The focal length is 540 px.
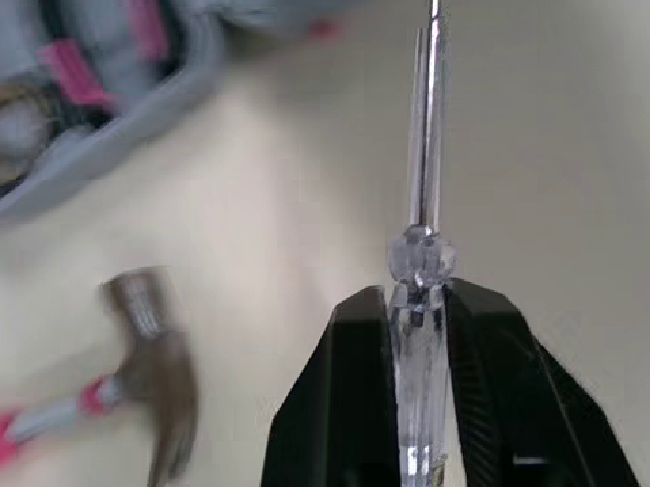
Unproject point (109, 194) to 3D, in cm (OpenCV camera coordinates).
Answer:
(-7.4, -1.7, 18.9)

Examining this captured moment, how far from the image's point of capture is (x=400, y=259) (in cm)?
9.9

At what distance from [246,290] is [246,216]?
2.4cm

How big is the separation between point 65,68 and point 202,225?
0.071 meters

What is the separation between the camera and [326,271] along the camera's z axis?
0.557ft

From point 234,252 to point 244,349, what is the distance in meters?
0.032

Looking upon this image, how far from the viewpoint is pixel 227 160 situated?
17.9cm

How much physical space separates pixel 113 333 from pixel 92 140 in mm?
67

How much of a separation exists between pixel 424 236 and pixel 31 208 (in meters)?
0.158

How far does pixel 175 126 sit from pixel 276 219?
0.156 feet

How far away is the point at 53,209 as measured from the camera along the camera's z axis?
0.643 feet

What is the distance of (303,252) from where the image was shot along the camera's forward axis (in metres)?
0.172

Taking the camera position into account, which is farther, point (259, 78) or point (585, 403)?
point (259, 78)

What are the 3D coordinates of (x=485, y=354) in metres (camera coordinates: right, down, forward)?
(0.022, 0.015, 0.071)

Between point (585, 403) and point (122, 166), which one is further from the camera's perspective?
point (122, 166)

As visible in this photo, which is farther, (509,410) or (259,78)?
(259,78)

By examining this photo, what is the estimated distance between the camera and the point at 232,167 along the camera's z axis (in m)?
0.178

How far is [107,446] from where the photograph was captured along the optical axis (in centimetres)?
18.7

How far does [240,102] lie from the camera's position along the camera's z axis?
0.582 ft

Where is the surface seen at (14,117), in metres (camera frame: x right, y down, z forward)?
(-0.106, -0.043, 0.190)

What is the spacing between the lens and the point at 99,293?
19.0 cm
